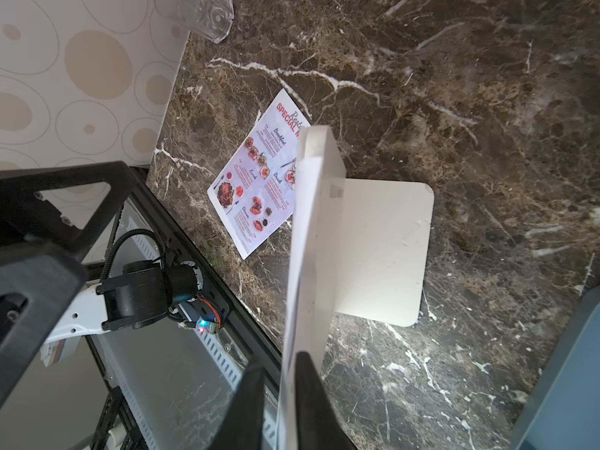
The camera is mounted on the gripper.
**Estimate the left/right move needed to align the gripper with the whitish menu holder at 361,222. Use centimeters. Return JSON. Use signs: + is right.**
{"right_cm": 9.3}

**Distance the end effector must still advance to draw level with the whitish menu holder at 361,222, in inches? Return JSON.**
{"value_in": 7.8}

